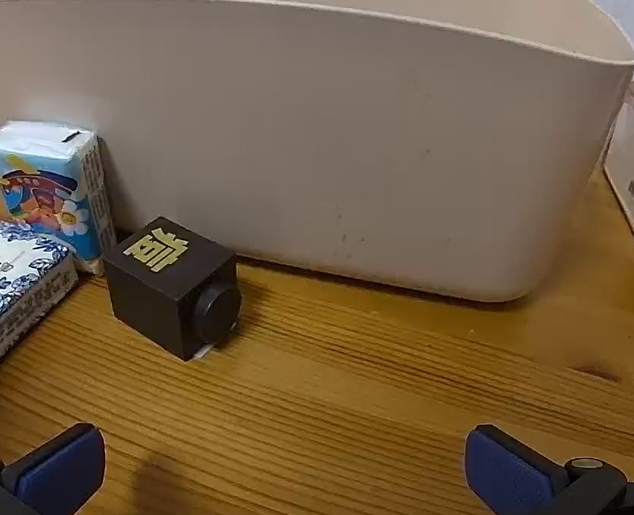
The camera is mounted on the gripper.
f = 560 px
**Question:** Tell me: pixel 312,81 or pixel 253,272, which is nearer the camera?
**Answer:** pixel 312,81

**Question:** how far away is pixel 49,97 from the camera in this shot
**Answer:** 19.8 cm

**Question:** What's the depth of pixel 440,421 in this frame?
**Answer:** 19.1 cm

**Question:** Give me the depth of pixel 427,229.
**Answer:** 20.7 cm

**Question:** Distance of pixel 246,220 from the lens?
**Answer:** 22.1 cm

